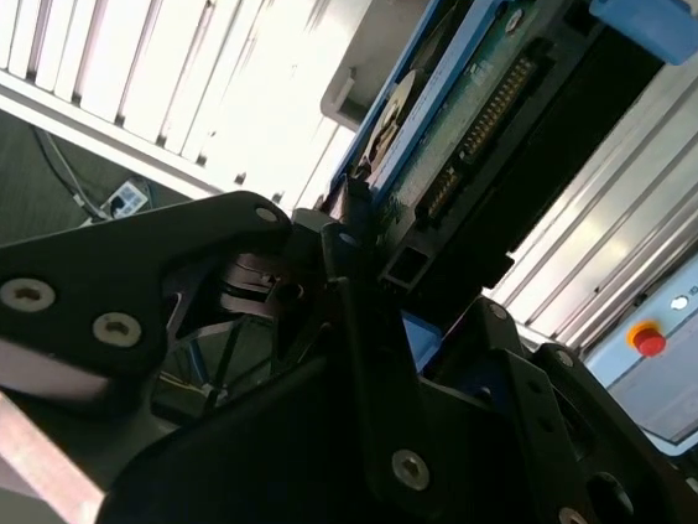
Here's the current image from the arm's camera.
In terms of distance from the camera, by what margin does the spot at (381,17) exceed the spot at (538,118) in centimeters? Answer: 31 cm.
the depth at the spot at (172,444) in centimeters? Answer: 6 cm.
From where the camera is, is the spot at (409,110) the more distant one compared to the spot at (119,35)? Answer: Nope.
